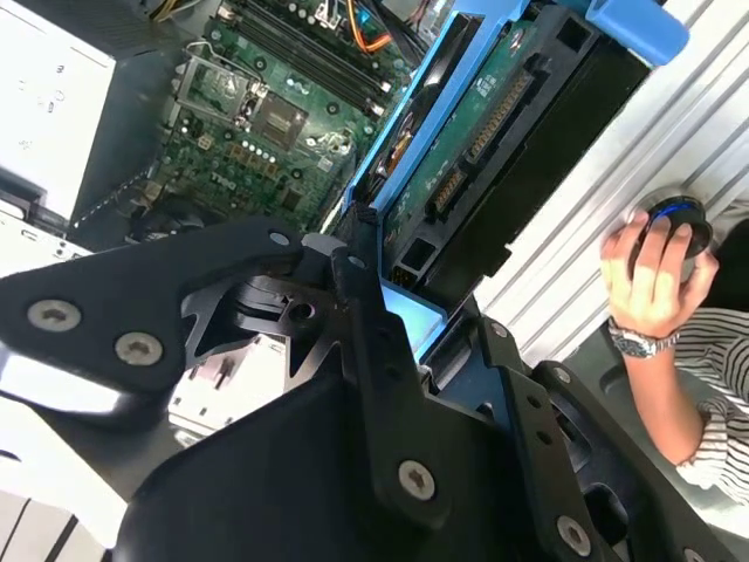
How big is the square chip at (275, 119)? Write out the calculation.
True size ~ 4.3 cm
Edge pixels: (258, 110), (299, 133)
Apparent size = sqrt((299 - 258)**2 + (133 - 110)**2) = 47 px
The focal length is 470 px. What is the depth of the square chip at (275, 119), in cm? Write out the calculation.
Distance from the camera = focal length * true size / apparent size = 470 * 4.3 / 47 = 43.0 cm
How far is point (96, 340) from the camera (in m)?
0.065
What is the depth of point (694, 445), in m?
0.651
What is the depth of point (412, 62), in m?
0.350
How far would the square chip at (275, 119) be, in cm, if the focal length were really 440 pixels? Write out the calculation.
Distance from the camera = focal length * true size / apparent size = 440 * 4.3 / 47 = 40.3 cm
